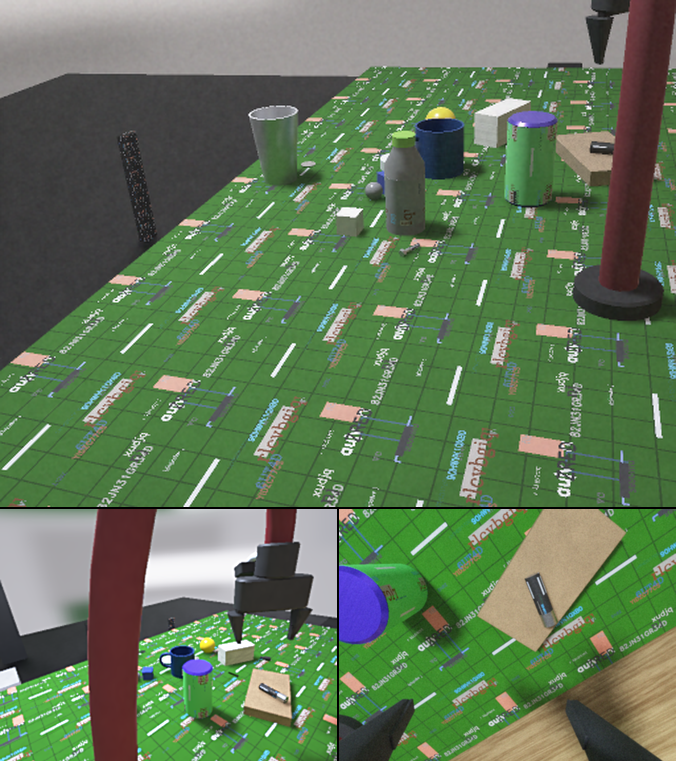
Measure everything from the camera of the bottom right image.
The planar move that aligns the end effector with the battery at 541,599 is 2.3 inches to the right and 1.5 inches up.
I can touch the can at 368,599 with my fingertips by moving 3.9 inches to the left, 2.0 inches up and 2.6 inches forward.
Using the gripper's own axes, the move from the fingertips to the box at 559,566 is 3.2 inches to the right, 2.9 inches up and 6.5 inches forward.
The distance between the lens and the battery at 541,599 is 10.1 inches.
